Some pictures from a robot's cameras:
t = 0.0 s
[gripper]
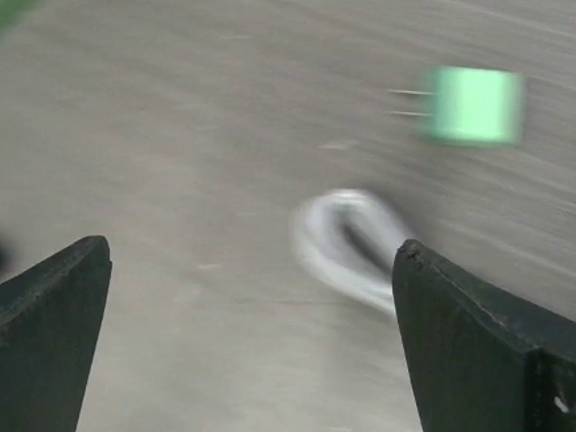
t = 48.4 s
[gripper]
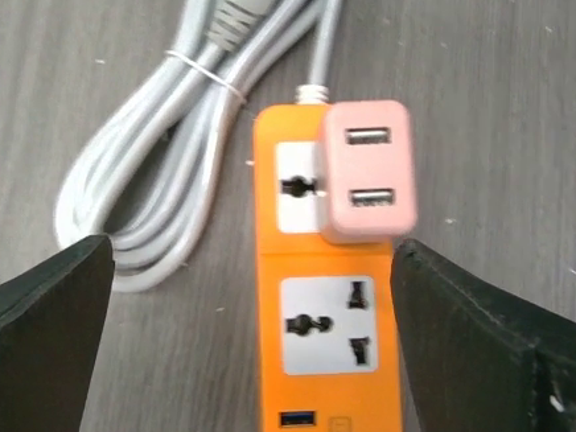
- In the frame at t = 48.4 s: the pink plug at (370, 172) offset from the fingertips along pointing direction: 25 mm
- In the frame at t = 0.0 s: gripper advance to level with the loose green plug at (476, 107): 146 mm
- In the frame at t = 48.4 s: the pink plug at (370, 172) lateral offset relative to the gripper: Right: 35 mm
